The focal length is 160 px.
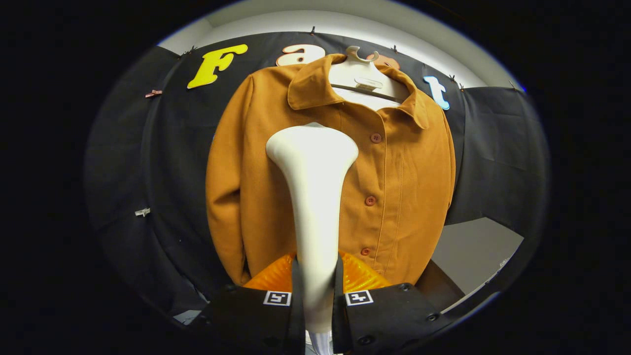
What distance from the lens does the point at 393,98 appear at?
0.203 m

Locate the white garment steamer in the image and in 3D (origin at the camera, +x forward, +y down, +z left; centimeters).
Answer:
[313,197], at (11.5, 1.1, 0.4)

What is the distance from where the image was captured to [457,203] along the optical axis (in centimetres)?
74.6

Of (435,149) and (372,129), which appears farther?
(435,149)

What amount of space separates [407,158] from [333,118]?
0.127m

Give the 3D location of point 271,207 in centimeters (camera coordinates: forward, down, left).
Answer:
(19.5, 3.3, 6.0)

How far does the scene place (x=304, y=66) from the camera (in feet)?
0.598

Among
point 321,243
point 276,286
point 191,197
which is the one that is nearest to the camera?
point 276,286

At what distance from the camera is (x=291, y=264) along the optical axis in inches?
4.30

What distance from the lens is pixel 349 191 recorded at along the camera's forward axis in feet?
0.691

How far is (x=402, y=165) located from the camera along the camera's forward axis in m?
0.213

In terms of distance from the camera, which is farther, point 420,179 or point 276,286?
point 420,179

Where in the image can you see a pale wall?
(473,251)

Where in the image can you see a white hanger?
(362, 74)

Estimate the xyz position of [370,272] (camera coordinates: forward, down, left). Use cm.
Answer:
(9.4, 7.2, -3.6)

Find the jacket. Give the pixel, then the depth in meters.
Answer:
(399, 197), 0.218 meters

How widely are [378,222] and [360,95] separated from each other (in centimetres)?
21.3

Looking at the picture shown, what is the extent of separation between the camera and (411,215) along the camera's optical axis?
22.6 centimetres

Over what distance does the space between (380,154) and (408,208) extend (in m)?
0.109

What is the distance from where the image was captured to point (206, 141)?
491 mm

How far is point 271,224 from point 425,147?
0.881 feet
